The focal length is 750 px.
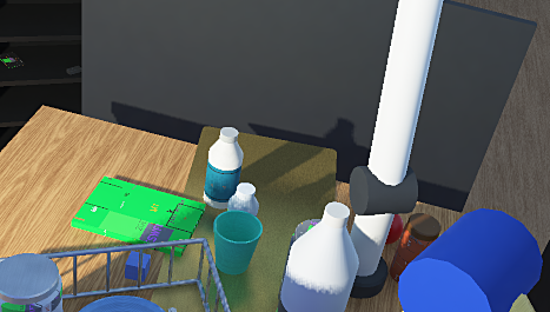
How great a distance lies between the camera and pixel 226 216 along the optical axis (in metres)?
1.213

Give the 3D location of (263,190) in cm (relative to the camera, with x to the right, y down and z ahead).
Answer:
(-2.1, 6.4, 139.9)

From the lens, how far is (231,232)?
1.234 m

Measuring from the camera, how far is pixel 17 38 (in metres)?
2.304

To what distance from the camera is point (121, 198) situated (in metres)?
1.303

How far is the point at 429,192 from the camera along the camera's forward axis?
168.8 centimetres

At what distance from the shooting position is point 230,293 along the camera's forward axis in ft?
3.875

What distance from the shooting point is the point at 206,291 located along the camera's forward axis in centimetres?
113.0

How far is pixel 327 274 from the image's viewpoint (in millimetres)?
905

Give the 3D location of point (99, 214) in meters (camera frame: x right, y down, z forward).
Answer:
(-0.289, 0.098, 1.262)

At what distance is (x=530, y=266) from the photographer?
2.184 feet

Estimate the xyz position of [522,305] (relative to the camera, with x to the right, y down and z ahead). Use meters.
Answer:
(0.219, 0.133, 0.653)
